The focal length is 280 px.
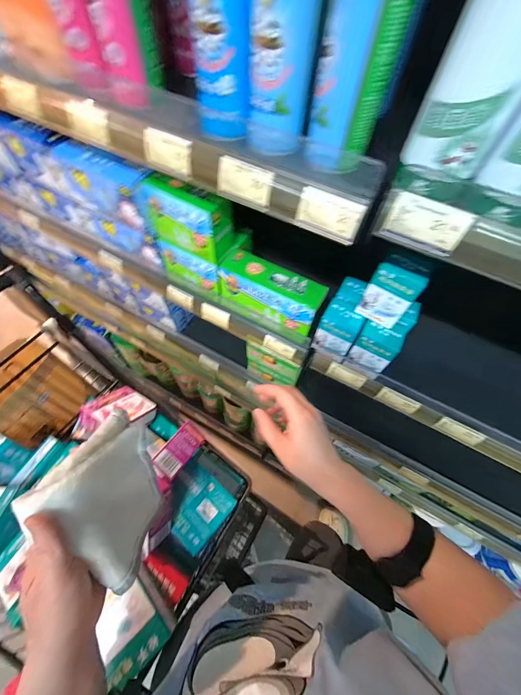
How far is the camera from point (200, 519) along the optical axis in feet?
1.576

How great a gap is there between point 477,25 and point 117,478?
46.5cm

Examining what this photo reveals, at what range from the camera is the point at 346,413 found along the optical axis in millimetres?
1697

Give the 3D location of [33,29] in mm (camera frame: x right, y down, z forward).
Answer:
(-279, -391, 343)

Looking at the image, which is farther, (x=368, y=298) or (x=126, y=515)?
(x=368, y=298)

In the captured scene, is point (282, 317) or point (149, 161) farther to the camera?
point (282, 317)

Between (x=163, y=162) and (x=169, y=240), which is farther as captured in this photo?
(x=169, y=240)

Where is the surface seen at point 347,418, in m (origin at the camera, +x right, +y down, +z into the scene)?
(0.528, 0.433, 1.693)

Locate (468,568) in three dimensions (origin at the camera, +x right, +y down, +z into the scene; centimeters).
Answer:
(21.1, 22.4, 28.2)

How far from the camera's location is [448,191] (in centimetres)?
26.4

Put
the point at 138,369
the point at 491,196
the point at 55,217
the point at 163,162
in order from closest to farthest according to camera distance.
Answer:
the point at 491,196, the point at 163,162, the point at 55,217, the point at 138,369

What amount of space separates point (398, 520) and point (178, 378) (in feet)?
3.856

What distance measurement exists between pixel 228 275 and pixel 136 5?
315 millimetres

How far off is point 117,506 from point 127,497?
0.048 ft

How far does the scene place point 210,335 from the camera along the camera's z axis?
2.891ft

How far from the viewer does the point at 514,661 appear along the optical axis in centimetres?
20.2

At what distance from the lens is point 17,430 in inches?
25.22

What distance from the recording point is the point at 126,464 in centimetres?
29.8

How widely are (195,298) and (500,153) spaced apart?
50.8cm

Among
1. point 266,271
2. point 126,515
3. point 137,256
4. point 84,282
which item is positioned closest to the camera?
point 126,515

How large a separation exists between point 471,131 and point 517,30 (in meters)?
0.051

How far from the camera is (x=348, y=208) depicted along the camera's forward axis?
0.932ft

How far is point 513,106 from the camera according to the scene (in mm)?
203
